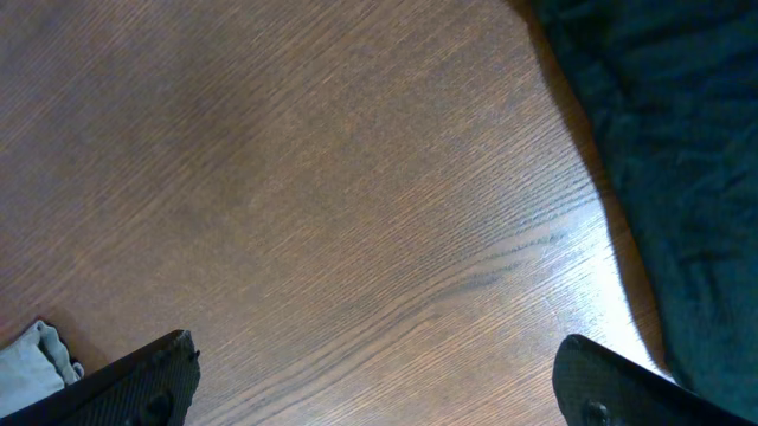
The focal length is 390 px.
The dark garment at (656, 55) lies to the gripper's right.
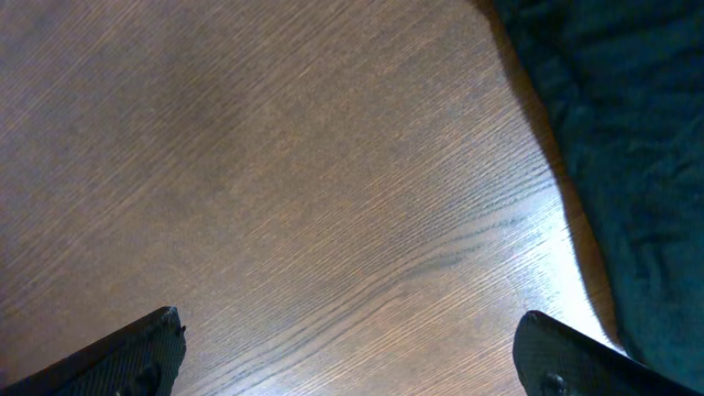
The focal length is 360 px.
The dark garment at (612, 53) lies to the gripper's right.
